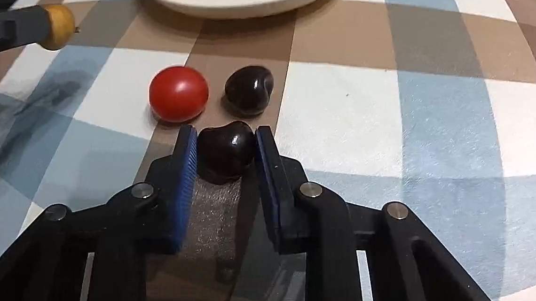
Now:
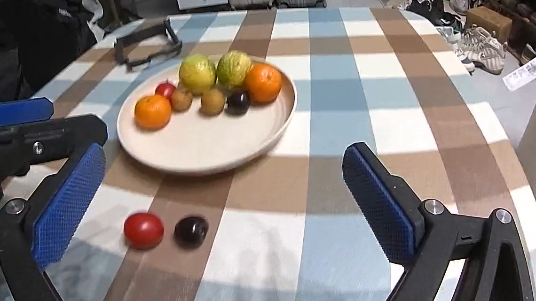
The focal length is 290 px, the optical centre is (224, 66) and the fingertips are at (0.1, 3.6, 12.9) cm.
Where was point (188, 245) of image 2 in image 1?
[247, 112]
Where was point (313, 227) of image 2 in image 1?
[410, 85]
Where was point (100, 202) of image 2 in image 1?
[115, 71]
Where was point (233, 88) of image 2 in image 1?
out of view
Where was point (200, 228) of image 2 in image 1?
[263, 85]
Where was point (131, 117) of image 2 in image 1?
out of view
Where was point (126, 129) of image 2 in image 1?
out of view
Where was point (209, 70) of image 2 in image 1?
out of view
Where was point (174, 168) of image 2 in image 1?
[217, 7]
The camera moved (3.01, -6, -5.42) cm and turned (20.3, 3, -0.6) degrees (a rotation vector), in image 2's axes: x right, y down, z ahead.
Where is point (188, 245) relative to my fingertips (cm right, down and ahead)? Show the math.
In image 1: (247, 112)
Lens distortion: too large to triangulate
Depth ≈ 18.2 cm
Right of the camera ≈ -2.6 cm
Down from the camera ≈ 13.1 cm
From the fingertips = (right, down, depth) - fingertips = (-2.6, 13.1, 18.2) - (0.1, 3.6, 12.9) = (-2.7, 9.5, 5.3) cm
Is that point where the fingertips would close? no
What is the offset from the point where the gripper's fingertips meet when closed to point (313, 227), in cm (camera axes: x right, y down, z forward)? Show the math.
In image 1: (410, 85)
Lens distortion: too large to triangulate
Depth ≈ 18.5 cm
Right of the camera ≈ 6.7 cm
Down from the camera ≈ 12.1 cm
From the fingertips = (right, down, depth) - fingertips = (6.7, 12.1, 18.5) - (0.1, 3.6, 12.9) = (6.6, 8.5, 5.6) cm
Is that point where the fingertips would close? no
